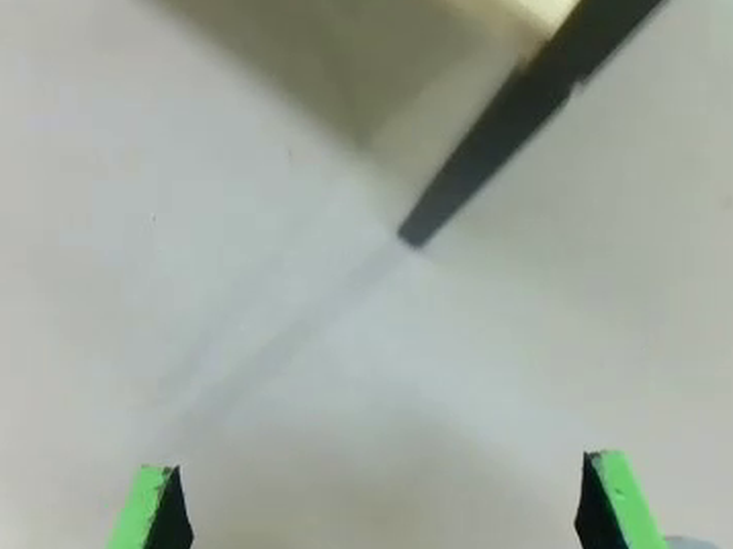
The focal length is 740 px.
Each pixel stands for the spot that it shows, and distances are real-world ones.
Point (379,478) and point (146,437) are 89 millimeters apart.
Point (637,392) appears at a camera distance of 291 millimeters.
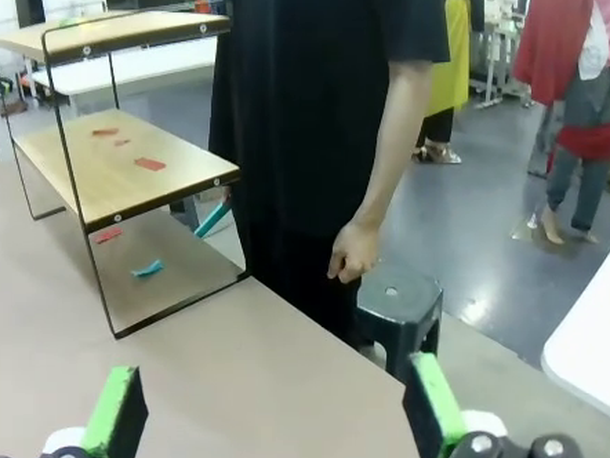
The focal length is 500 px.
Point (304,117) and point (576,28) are 1738 millimeters apart.
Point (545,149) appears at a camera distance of 2880 millimeters.
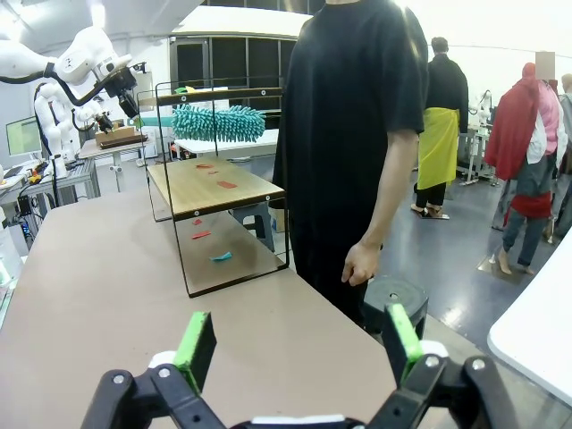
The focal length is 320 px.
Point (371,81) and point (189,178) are 438 millimeters apart.
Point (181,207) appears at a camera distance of 513 millimeters.
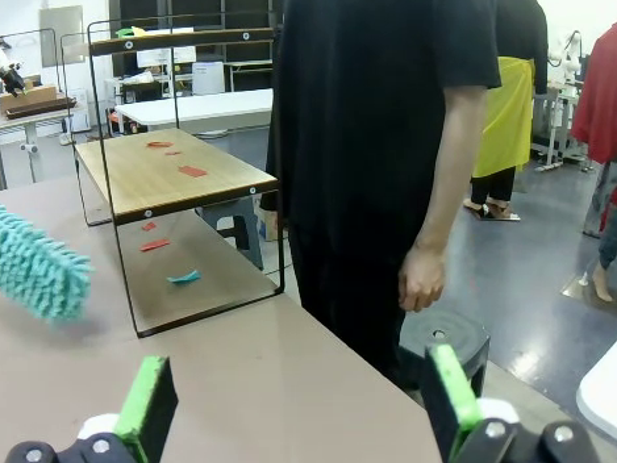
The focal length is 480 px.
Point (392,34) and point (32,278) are 561 millimeters apart.
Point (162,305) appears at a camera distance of 609 millimeters.
